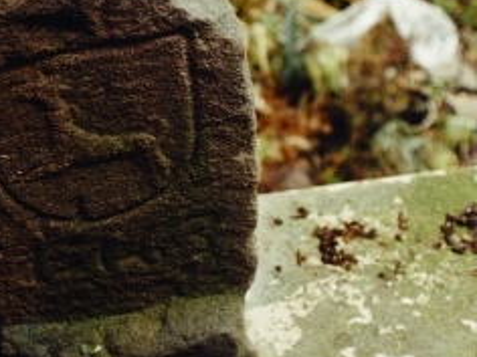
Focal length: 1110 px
**What's the z-distance of the white plastic debris from the camera? No need to be exact.**
2092 mm.

**What's the depth of the carved shield in this frame? No need to be exact.**
948 mm.

